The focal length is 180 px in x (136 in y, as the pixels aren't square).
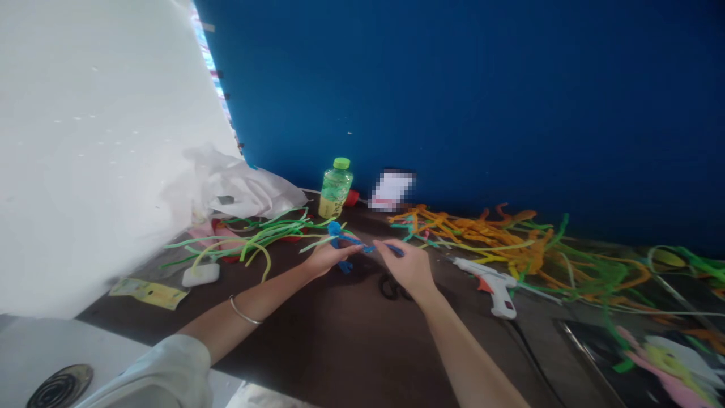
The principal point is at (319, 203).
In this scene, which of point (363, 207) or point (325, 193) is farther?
point (363, 207)

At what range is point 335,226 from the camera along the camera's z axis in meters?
0.347

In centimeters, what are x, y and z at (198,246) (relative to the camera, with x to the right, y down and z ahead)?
(-26.1, 12.2, 39.0)

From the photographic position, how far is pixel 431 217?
1.537ft

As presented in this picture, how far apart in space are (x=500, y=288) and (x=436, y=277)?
0.348 ft

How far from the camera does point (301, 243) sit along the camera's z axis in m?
0.408

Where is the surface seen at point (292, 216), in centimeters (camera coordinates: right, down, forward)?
(-6.8, 4.3, 45.5)

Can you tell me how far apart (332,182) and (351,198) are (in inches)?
5.45

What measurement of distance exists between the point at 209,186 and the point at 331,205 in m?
0.256

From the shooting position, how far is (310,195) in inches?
21.33

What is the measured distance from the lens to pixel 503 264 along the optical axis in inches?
15.91

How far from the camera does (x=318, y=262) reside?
1.015ft

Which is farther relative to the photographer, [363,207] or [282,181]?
[363,207]

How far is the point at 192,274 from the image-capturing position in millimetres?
316

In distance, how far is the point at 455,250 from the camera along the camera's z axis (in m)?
0.423

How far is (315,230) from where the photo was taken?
1.466 feet

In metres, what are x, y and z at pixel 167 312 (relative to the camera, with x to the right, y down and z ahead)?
(-0.238, 0.228, 0.284)

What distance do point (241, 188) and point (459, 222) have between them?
539 millimetres

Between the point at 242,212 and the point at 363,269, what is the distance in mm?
296

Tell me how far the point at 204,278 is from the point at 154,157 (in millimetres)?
296
